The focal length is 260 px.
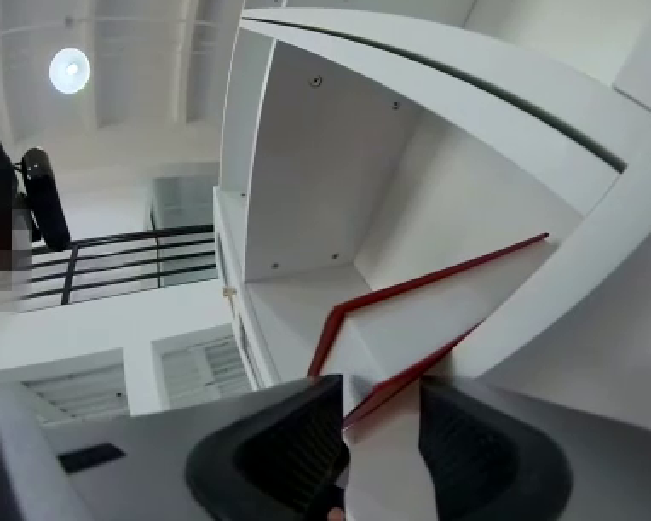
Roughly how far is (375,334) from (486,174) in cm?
27.1

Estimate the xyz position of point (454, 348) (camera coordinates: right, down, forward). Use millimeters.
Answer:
(55, 40, 101)

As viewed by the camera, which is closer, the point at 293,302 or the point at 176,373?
the point at 293,302

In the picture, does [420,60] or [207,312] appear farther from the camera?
[207,312]

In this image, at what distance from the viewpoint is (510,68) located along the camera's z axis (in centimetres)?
5.2

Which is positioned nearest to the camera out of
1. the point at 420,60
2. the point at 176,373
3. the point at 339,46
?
the point at 420,60

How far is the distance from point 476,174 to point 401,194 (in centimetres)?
14.3

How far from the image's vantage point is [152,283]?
247.4 centimetres

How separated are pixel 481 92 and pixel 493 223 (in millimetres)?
259

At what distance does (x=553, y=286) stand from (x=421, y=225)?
33.9cm

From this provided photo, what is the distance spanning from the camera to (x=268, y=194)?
353mm

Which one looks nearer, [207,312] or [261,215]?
[261,215]

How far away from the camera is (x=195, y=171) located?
3.217 metres

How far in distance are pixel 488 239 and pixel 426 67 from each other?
264mm

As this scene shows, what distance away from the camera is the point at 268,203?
365 mm

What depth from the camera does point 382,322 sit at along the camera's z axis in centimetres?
11.2

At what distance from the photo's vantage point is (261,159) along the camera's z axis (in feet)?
1.015

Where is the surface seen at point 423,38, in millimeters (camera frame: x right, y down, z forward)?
(35, -89, 76)

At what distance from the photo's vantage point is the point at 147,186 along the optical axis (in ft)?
10.202

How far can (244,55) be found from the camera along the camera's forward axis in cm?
42.5

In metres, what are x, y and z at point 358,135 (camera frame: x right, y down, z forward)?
(0.041, -0.173, 0.330)

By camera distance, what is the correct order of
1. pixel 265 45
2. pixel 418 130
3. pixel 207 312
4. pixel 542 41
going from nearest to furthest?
pixel 542 41
pixel 418 130
pixel 265 45
pixel 207 312

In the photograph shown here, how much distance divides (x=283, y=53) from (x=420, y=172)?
24.9cm
